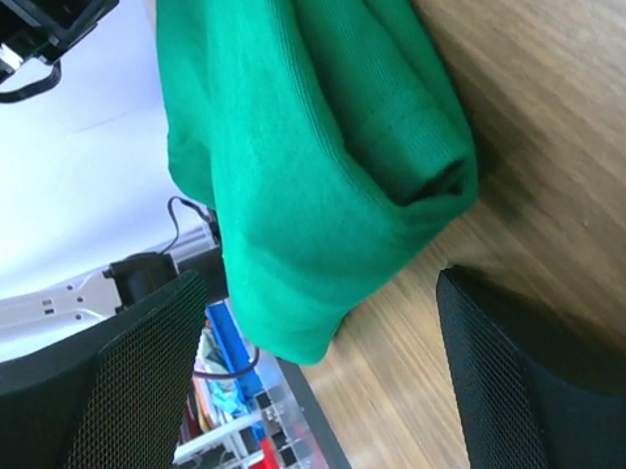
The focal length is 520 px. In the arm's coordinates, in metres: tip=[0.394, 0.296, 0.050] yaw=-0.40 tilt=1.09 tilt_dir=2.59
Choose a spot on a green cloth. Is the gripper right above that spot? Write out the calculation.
Green cloth: at (320, 131)
Going straight down, the gripper lands at: (330, 276)
Offset right in the image ≈ 0.004 m
Offset up in the image ≈ 0.053 m
Image right, in the arm's axes = (cos(yaw), sin(yaw)) = (cos(-0.40), sin(-0.40)) = (0.921, -0.389)
Image up, in the arm's axes = (-sin(yaw), cos(yaw)) = (0.389, 0.921)
Move = offset right × image right + offset up × image up = 0.004 × (0.921, -0.389) + 0.053 × (0.389, 0.921) = (0.024, 0.047) m
Goal = tip + move = (0.394, 0.296) + (0.024, 0.047) = (0.418, 0.343) m
Length of the move = √(0.024² + 0.047²) = 0.053 m
Lined up (within 0.02 m)? 0.053 ≥ 0.02, so no
